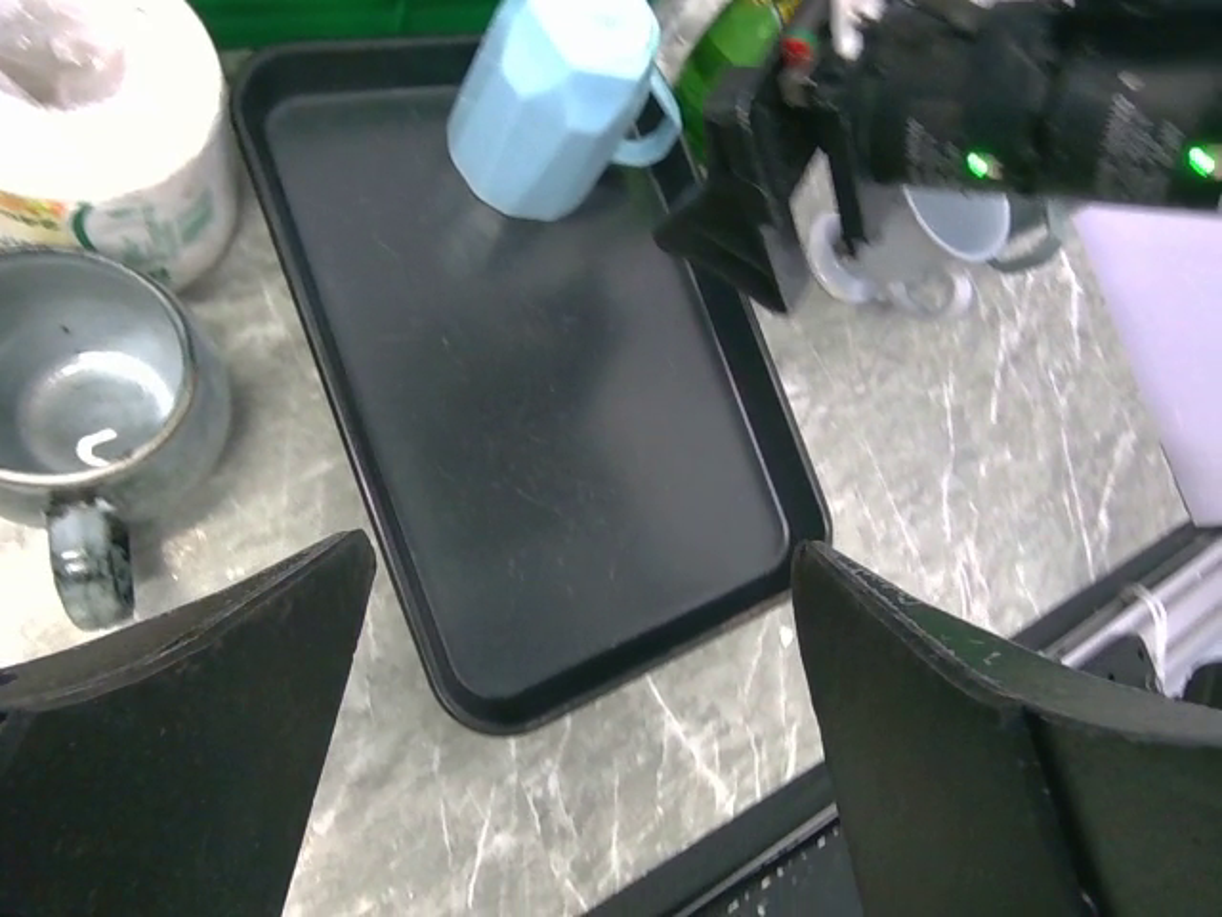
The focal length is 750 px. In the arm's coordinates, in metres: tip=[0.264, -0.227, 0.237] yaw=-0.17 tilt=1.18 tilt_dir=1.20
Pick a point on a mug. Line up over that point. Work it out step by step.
Mug: at (111, 381)
Going straight down, the gripper lands at: (398, 607)
Error right in the image ≈ -0.123 m
Error up in the image ≈ 0.089 m
Image right, in the arm's axes = (cos(yaw), sin(yaw)) = (cos(-0.17), sin(-0.17)) = (0.986, -0.169)
Image up, in the arm's axes = (-sin(yaw), cos(yaw)) = (0.169, 0.986)
Move = error right × image right + error up × image up = -0.123 × (0.986, -0.169) + 0.089 × (0.169, 0.986) = (-0.106, 0.109) m
New position = tip + move = (0.264, -0.227) + (-0.106, 0.109) = (0.158, -0.118) m
Length of the move = √((-0.106)² + 0.109²) = 0.152 m
Lined up before the move (within 0.02 m)? 0.152 ≥ 0.02, so no
